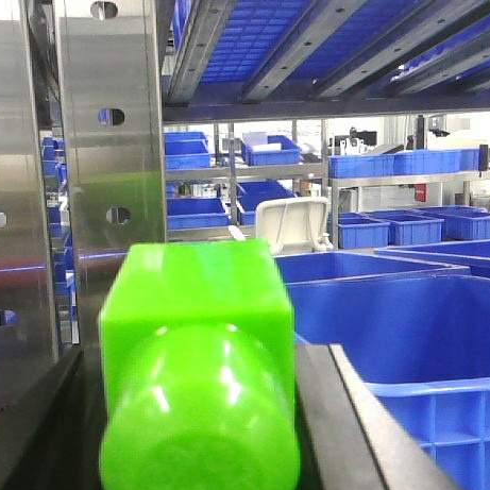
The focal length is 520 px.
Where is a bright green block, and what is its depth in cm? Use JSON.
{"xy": [198, 316], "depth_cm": 8.6}
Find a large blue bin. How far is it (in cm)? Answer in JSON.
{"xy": [327, 266], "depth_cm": 110.0}
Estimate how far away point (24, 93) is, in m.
0.238
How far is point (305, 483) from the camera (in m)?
0.077
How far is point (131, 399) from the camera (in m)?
0.077
